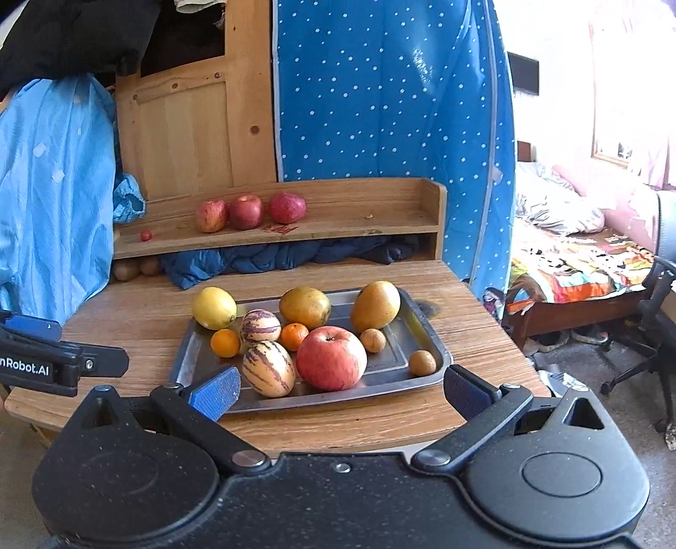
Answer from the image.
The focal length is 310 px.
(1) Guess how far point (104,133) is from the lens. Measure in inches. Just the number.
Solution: 18.8
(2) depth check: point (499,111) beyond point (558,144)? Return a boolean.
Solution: false
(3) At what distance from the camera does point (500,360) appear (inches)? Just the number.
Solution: 13.0
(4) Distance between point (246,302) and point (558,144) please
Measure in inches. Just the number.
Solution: 128.0
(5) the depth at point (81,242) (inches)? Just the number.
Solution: 17.6
